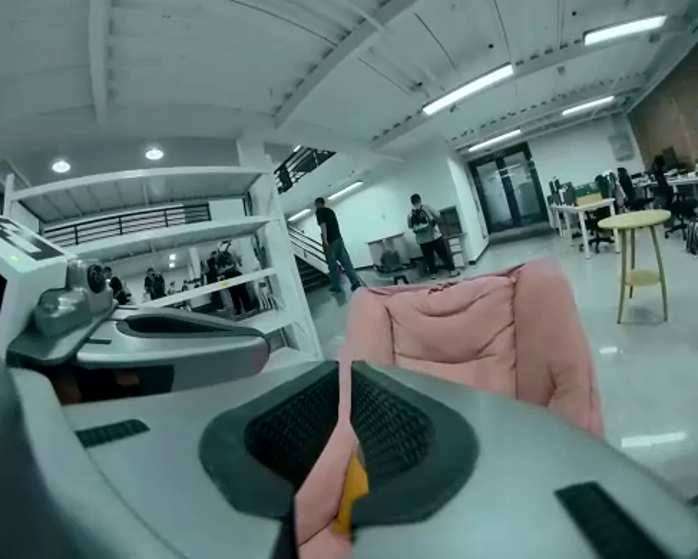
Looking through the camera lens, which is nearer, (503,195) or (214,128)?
(214,128)

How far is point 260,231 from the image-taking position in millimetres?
2062

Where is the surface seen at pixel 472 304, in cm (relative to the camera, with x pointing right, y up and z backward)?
(33.5, -7.4, -55.1)

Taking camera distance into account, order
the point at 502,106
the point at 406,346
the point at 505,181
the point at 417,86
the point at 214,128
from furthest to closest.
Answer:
the point at 505,181, the point at 502,106, the point at 417,86, the point at 214,128, the point at 406,346

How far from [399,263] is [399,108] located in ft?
9.791

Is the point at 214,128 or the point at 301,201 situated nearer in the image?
the point at 214,128

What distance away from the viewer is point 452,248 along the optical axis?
4100 millimetres

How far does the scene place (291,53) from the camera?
1.323 m

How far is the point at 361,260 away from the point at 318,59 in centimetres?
472.4

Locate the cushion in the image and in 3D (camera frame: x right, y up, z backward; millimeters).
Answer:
(460, 338), at (305, -168, -558)

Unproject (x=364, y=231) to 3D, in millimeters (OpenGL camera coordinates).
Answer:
(416, 1252, -5550)

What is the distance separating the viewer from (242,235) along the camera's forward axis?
6.607 feet

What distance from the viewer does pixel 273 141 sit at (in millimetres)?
2302

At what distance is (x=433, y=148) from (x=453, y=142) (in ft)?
2.734

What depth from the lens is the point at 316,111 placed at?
234.4cm

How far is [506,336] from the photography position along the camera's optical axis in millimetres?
500

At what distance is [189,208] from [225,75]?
6.519 metres

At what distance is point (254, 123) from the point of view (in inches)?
79.77
